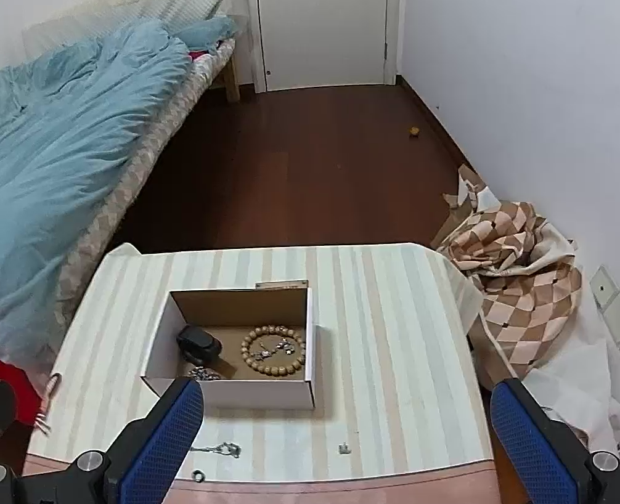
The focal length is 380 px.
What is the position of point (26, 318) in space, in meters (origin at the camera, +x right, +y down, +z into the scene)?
(-0.438, 0.091, 0.455)

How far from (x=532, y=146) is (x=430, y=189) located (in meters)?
0.54

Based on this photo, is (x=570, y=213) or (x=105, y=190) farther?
(x=570, y=213)

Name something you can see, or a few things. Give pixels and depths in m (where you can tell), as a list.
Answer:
- table [399,326]: 0.465 m
- wooden bead bracelet [273,350]
- silver chain [204,373]
- open cardboard box [312,344]

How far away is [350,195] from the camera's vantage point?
1445 mm

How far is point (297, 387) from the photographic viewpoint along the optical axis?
35.3 centimetres

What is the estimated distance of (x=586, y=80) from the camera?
0.65 meters

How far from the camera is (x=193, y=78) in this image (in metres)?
1.34

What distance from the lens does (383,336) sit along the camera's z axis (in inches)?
17.99

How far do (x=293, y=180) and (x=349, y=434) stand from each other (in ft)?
4.20

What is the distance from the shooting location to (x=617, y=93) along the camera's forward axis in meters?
0.55

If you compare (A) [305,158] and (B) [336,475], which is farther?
(A) [305,158]

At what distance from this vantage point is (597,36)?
55.8cm

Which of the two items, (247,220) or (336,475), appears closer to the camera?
(336,475)

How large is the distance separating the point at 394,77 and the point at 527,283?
201.0 cm

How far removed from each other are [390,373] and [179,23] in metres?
2.22

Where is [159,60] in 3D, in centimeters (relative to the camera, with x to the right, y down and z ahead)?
(-55.3, -69.5, 117.4)

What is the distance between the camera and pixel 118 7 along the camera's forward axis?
1.75 meters
